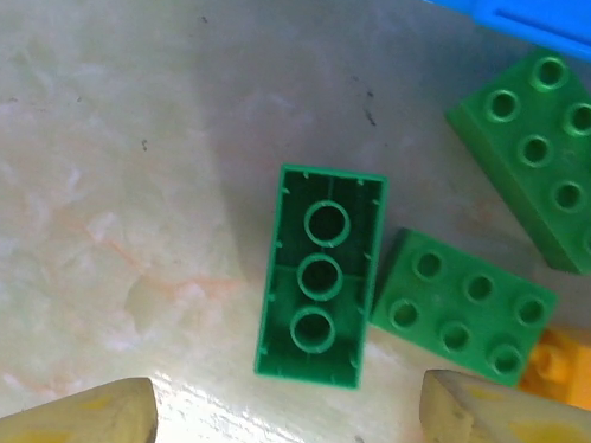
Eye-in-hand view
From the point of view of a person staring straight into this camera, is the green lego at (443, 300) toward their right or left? left
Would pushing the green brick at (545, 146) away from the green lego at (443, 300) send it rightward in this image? yes
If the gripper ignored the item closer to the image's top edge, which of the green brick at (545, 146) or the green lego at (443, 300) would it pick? the green lego
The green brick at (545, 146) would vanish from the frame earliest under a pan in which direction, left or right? left
